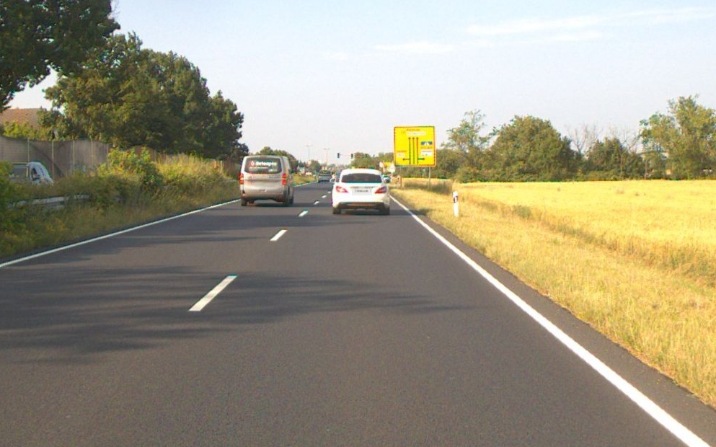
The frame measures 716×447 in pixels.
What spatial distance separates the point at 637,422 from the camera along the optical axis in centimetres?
717

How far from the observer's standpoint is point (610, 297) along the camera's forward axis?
42.8 ft

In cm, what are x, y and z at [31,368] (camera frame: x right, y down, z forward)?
(-248, 104, 892)

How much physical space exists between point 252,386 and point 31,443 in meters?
2.07

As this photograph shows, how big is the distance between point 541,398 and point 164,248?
14762mm

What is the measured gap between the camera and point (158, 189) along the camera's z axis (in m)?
39.3

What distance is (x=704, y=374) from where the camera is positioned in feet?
27.2

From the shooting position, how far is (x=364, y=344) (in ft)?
33.5

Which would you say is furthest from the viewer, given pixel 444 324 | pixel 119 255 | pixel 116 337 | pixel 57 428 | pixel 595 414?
pixel 119 255

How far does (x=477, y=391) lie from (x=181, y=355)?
264 cm

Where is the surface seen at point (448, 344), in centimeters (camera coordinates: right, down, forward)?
(80, 102, 1038)

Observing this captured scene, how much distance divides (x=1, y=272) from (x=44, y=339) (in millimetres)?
6729

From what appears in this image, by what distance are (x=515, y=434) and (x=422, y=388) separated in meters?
1.50

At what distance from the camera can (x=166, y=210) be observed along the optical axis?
1472 inches

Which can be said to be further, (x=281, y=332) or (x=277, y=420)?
(x=281, y=332)

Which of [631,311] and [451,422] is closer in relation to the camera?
[451,422]

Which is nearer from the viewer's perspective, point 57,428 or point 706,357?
point 57,428

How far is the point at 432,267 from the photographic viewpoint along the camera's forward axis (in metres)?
18.3

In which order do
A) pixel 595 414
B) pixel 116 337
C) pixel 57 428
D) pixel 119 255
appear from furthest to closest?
1. pixel 119 255
2. pixel 116 337
3. pixel 595 414
4. pixel 57 428

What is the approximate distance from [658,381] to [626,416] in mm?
1296

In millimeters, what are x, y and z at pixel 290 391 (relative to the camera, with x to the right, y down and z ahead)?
(-468, 1098, 8084)

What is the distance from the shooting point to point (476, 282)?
16.1 m

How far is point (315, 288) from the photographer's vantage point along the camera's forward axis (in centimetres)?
1488
